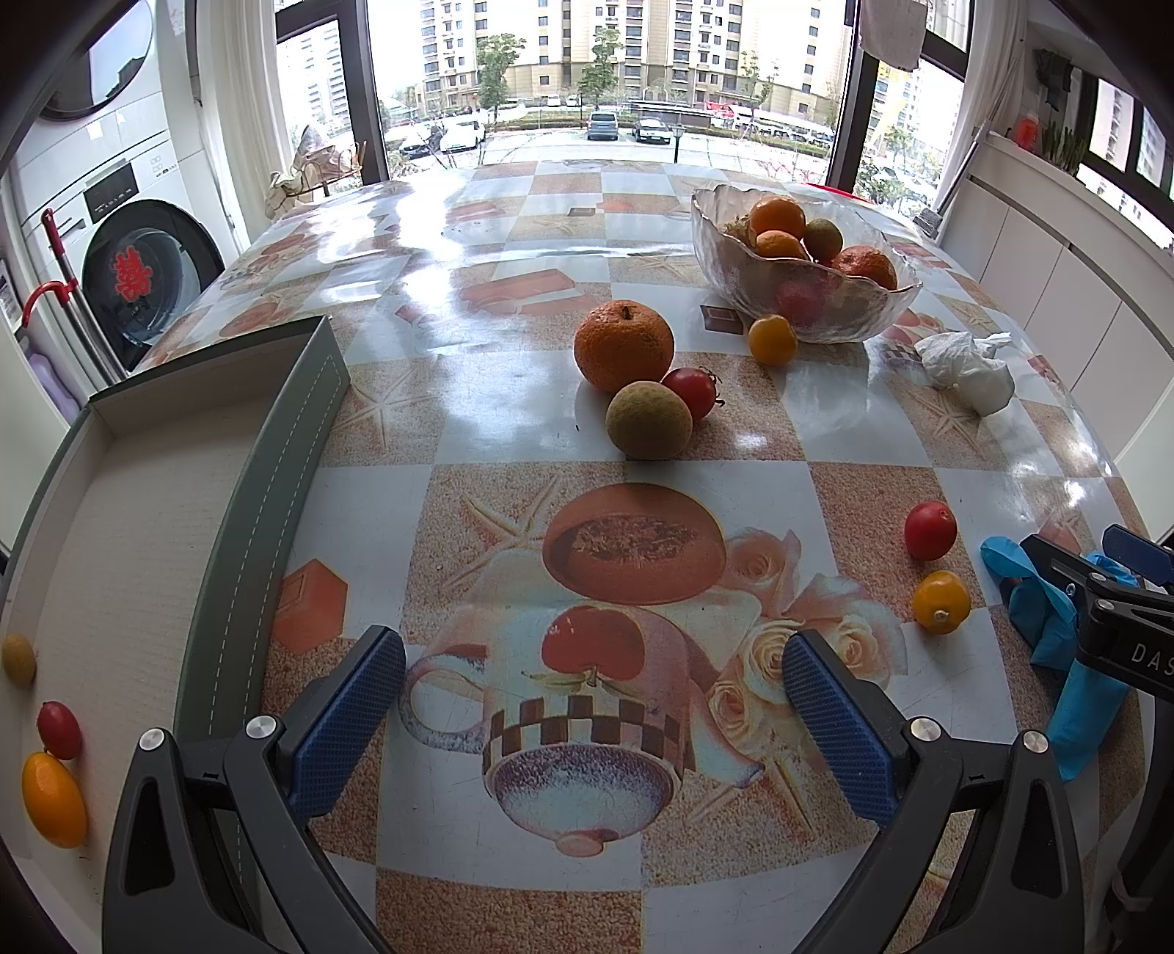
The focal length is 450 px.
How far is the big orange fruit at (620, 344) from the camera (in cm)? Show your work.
Real size ≈ 3.6 cm
Endpoints: (574, 358), (670, 331)
Size in pixels = √((670 − 574)² + (358 − 331)²) = 100 px
Distance from the camera = focal length × real size ÷ size in pixels = 450 × 3.6 ÷ 100 = 16.2 cm
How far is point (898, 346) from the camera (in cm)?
20.3
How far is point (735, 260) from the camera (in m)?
0.171
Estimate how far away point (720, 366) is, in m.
0.181
